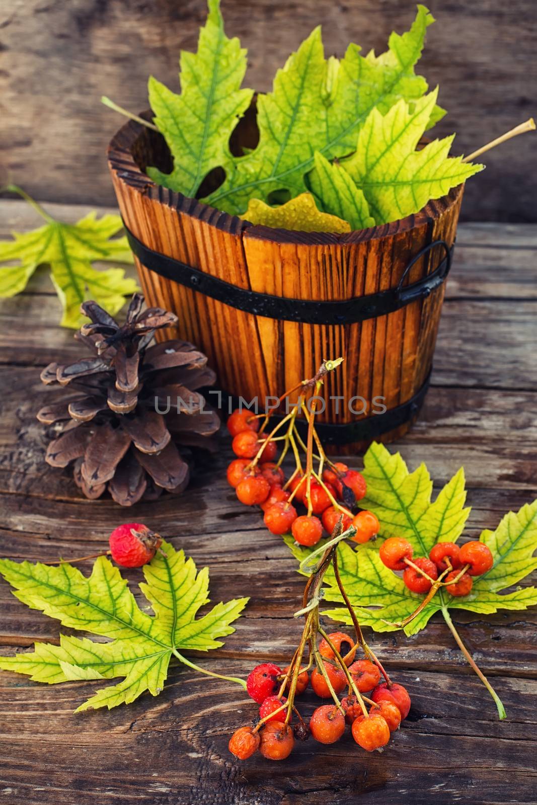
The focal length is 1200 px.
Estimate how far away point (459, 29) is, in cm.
55.8
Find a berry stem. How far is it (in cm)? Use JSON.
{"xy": [356, 622], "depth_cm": 34.8}
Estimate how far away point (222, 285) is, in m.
0.429
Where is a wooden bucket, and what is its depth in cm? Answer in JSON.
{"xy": [299, 276], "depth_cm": 40.8}
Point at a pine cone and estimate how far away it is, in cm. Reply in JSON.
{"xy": [129, 406], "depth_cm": 41.9}
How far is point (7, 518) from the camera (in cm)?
44.4
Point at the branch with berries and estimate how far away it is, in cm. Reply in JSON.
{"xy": [323, 682], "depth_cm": 36.3}
